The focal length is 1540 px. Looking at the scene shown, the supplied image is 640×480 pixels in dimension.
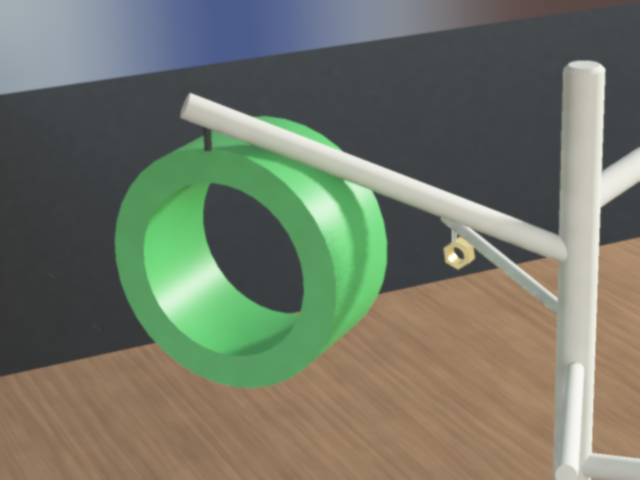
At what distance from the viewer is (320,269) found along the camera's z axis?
24.05 inches

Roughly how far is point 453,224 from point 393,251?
2.88m

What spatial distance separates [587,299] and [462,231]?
10.0cm

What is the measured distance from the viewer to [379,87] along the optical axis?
4.99m

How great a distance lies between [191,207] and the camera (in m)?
0.68

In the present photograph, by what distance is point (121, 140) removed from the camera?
452.5 centimetres

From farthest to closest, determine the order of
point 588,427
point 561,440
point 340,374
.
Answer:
1. point 340,374
2. point 588,427
3. point 561,440

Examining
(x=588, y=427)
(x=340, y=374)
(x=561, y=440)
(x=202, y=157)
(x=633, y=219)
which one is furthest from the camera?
(x=633, y=219)

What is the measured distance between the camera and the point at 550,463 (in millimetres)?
1067

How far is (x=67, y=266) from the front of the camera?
11.789ft

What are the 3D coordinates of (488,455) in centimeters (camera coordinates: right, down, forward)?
(11.8, 15.1, 108.1)

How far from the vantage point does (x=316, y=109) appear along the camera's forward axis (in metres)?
4.77

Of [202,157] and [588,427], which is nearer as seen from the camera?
[202,157]

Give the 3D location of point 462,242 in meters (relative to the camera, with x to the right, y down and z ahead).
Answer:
(0.070, 0.001, 0.754)

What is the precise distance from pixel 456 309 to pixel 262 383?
0.69 m

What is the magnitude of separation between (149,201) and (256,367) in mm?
82

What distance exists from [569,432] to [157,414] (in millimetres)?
636

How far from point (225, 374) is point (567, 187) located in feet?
0.54

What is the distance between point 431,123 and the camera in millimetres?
4589

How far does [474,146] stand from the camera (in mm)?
4363

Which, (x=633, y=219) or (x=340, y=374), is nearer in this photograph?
(x=340, y=374)

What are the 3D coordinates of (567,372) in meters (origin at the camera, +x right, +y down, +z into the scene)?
(0.105, 0.056, 0.651)
